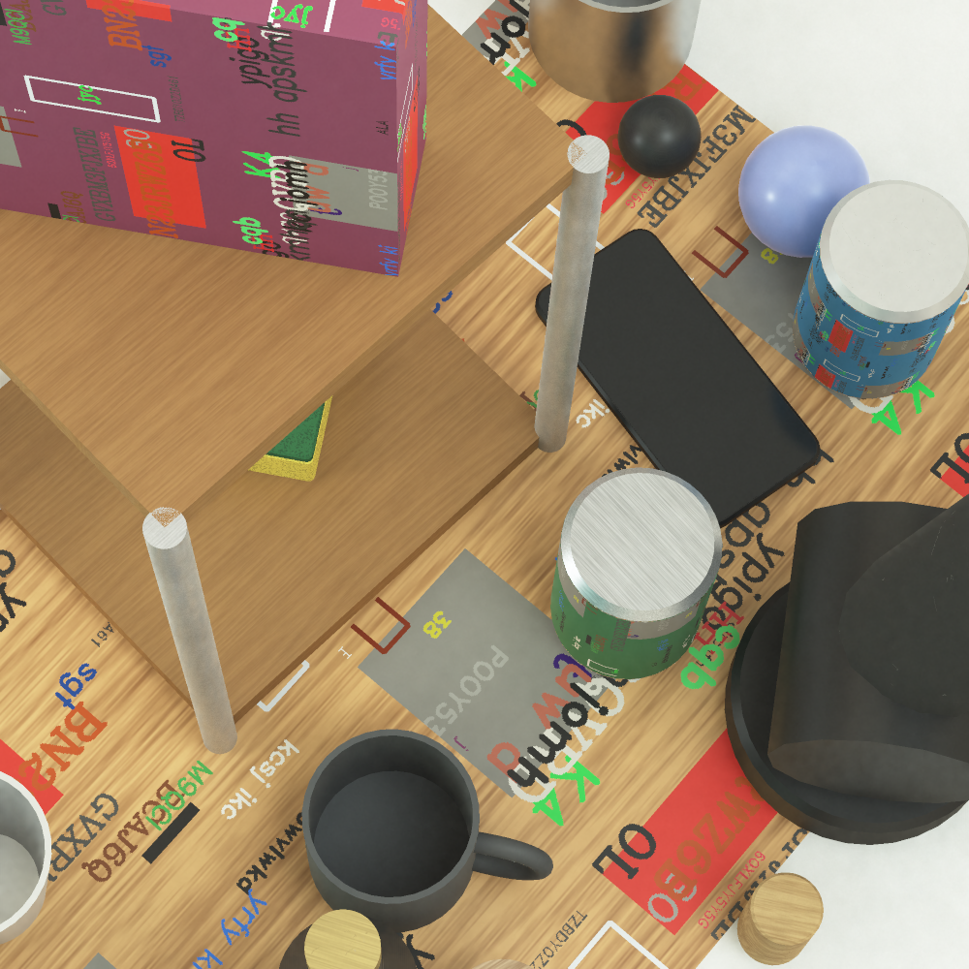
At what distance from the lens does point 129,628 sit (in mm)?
1377

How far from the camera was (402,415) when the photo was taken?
141.6 cm

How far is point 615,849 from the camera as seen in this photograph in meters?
1.364

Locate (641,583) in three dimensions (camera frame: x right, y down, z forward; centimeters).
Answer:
(7.1, 4.5, 129.2)

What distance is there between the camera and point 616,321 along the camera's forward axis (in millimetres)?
1443

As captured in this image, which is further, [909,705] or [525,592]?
[525,592]

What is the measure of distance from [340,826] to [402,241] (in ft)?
1.227

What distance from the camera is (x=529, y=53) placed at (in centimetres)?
150.0

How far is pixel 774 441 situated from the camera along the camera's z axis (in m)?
1.424

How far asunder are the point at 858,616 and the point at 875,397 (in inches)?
9.18

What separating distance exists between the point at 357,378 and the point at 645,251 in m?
0.164

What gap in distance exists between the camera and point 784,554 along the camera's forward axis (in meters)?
1.414

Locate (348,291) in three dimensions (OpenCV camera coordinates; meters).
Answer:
(-0.053, -0.075, 1.099)

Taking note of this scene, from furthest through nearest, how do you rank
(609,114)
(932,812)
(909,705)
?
(609,114) > (932,812) > (909,705)

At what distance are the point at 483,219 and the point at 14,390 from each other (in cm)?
38.9

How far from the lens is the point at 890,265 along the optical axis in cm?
134.6
